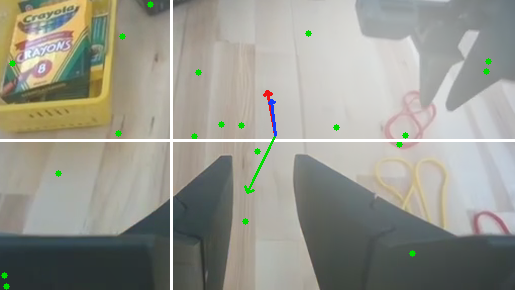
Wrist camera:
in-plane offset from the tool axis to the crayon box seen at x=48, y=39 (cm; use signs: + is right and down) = -17.7, -1.8
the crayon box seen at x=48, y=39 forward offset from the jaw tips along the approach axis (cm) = 19.3
